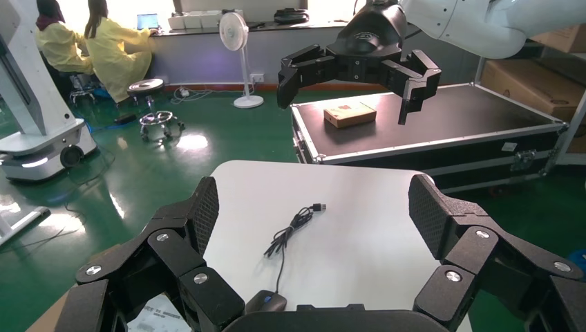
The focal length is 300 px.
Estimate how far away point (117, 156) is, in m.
2.38
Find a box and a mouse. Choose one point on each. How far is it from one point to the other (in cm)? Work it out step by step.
Box: pixel (347, 114), depth: about 154.9 cm
Mouse: pixel (267, 301), depth: about 47.7 cm
Offset in the image plane: about 58.5 cm
Depth offset = 154.9 - 47.7 = 107.2 cm
Distance = sqrt(offset in the image plane^2 + depth offset^2) = sqrt(58.5^2 + 107.2^2) = 122.1 cm
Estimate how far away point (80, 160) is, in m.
2.33
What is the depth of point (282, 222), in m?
0.65
